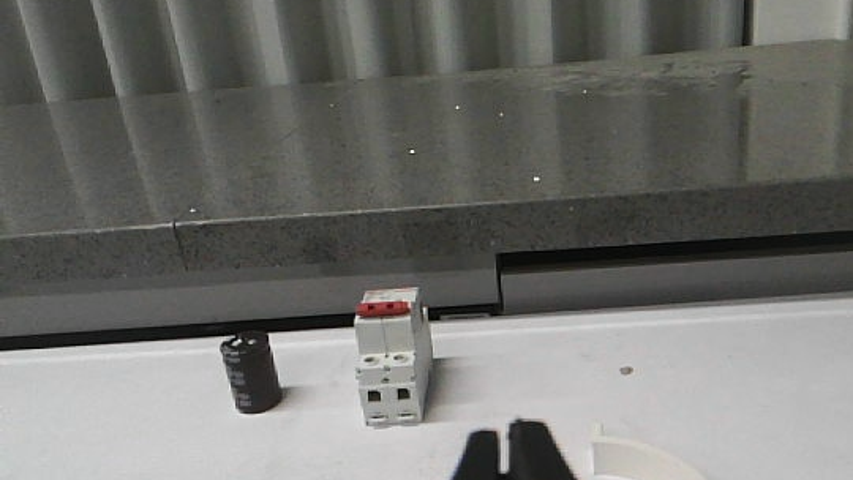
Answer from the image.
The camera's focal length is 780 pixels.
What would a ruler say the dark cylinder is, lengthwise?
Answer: Somewhere around 5.1 cm.
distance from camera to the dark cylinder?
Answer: It's roughly 48.8 cm from the lens.
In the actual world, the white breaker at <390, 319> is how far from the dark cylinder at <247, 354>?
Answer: Approximately 9.8 cm.
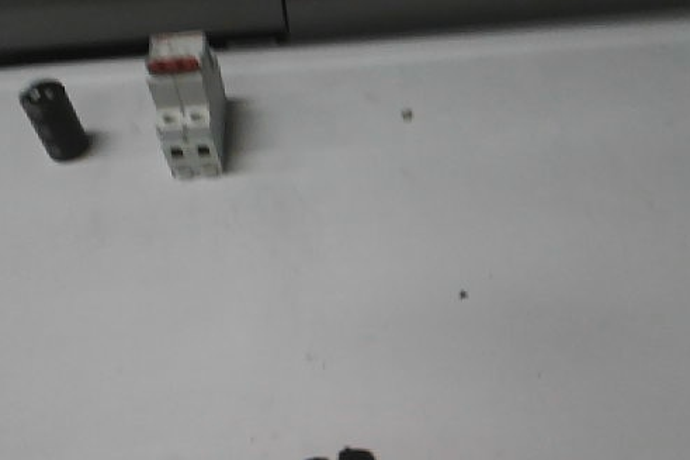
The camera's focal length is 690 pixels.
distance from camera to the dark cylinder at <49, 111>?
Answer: It's roughly 46.1 cm from the lens.
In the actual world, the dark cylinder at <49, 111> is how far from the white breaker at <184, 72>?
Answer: Approximately 10.1 cm.
